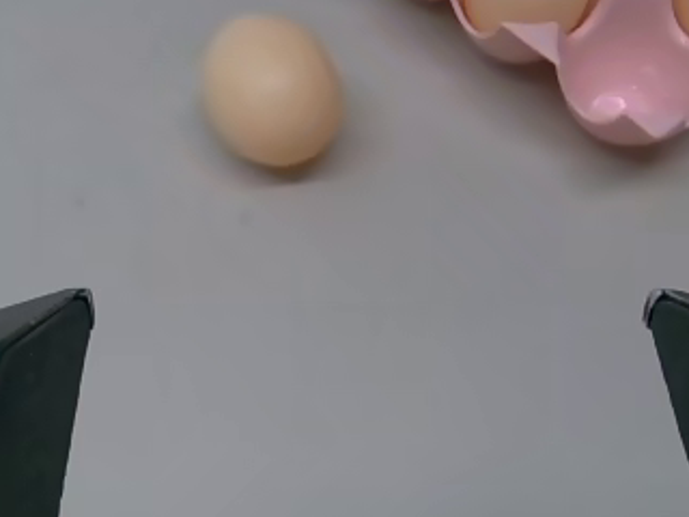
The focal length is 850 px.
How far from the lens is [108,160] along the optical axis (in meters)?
0.24

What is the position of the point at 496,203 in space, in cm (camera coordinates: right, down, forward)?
(4.1, -1.5, 23.7)

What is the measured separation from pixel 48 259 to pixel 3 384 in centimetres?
15.8

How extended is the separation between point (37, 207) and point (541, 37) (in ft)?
0.47

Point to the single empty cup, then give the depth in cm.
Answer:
(636, 76), 25.4 cm

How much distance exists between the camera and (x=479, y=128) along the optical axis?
255 millimetres

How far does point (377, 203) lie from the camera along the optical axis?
235mm

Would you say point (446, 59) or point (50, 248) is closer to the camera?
point (50, 248)

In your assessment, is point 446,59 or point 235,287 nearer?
point 235,287

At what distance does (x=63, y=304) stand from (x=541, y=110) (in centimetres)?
20.1

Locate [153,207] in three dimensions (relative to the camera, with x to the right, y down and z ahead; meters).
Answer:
(-0.052, -0.014, 0.232)

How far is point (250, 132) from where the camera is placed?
0.22 metres

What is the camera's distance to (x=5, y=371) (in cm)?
7.1

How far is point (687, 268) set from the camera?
0.739 ft

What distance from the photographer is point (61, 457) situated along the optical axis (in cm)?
8.6

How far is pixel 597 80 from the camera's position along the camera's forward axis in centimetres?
25.3
